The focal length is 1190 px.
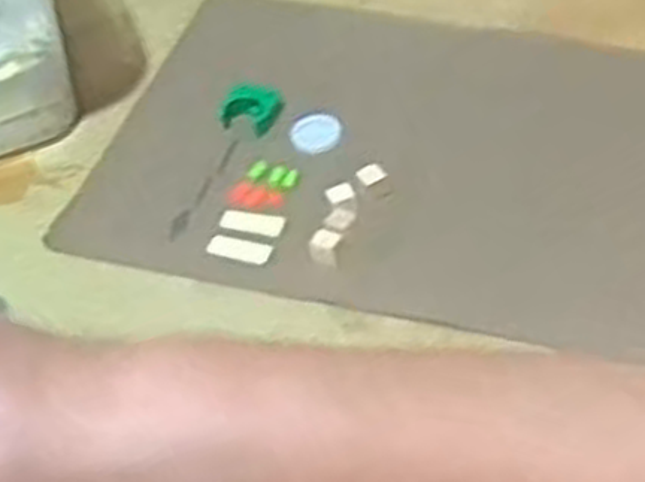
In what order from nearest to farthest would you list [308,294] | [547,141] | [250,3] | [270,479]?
1. [270,479]
2. [308,294]
3. [547,141]
4. [250,3]

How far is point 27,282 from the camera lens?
0.511 metres

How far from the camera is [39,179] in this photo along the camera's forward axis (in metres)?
0.568

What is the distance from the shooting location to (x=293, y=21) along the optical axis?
25.16 inches

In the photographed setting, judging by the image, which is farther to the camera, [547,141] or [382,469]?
[547,141]

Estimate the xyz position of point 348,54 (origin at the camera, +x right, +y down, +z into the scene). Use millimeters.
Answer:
(14, -96, 616)

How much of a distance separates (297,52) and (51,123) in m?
0.130

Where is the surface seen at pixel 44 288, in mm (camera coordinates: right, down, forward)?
(-118, 20, 506)

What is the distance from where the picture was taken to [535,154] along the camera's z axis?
548mm

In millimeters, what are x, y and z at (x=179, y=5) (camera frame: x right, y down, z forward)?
(-78, -129, 659)

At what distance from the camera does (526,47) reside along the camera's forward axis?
611 mm

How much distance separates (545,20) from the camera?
0.625 m

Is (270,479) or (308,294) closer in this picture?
(270,479)

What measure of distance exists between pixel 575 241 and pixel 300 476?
0.888ft

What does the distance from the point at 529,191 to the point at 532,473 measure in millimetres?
276

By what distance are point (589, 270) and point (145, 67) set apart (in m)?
0.261

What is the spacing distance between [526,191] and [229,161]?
14.0cm

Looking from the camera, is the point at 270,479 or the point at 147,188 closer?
the point at 270,479

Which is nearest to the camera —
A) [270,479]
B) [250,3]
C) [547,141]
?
[270,479]

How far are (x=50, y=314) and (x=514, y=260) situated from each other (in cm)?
19.6

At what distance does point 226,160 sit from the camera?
56.5 cm

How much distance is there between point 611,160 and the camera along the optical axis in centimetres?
54.3

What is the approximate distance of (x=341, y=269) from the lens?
0.503 meters
